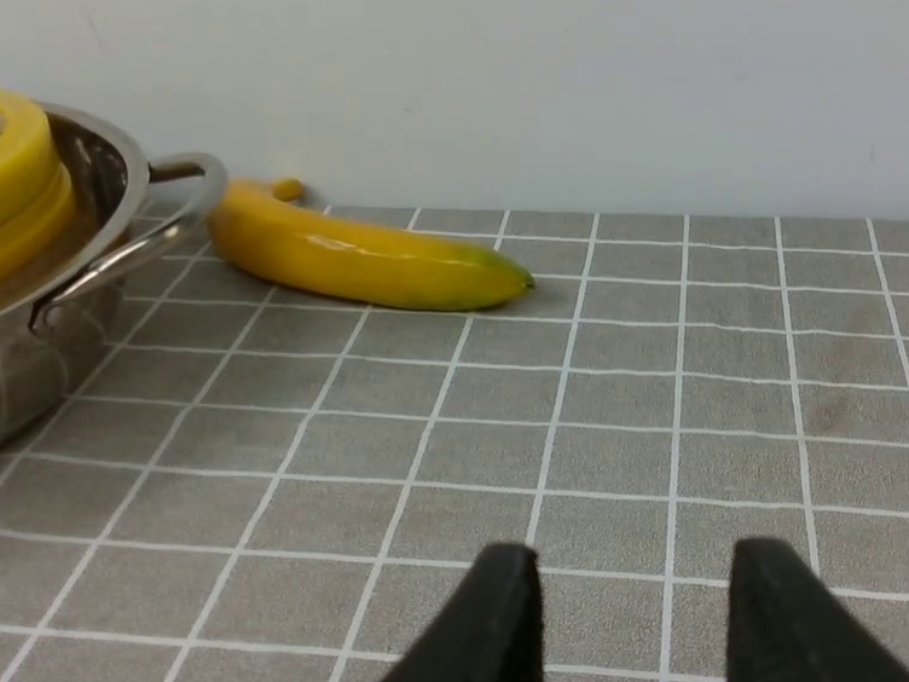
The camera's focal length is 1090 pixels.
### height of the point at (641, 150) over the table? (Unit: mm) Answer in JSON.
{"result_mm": 29}

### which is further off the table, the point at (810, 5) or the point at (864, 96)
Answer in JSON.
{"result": "point at (810, 5)"}

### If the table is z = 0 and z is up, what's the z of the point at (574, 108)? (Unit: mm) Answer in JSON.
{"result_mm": 51}

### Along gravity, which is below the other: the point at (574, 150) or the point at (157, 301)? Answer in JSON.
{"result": "point at (157, 301)"}

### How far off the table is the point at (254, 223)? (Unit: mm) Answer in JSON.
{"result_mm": 30}

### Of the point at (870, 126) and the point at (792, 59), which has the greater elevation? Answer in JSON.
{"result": "point at (792, 59)"}

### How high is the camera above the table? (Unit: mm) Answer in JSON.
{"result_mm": 237}

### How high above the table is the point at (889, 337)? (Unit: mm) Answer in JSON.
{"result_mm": 0}

